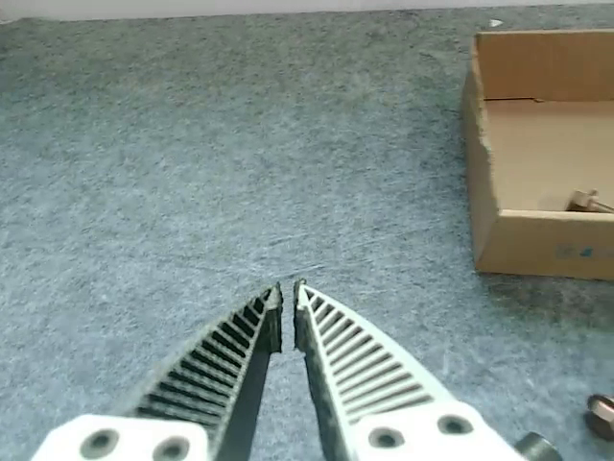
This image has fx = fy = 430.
In the comparison between the spot at pixel (219, 195) and the spot at pixel (379, 284), the closer to the camera is the spot at pixel (379, 284).
The straight-line distance between the spot at pixel (158, 61) and the spot at pixel (285, 284) is 11.2in.
The difference in camera distance, the spot at pixel (68, 224) minus the spot at pixel (285, 284), is 2.0in.
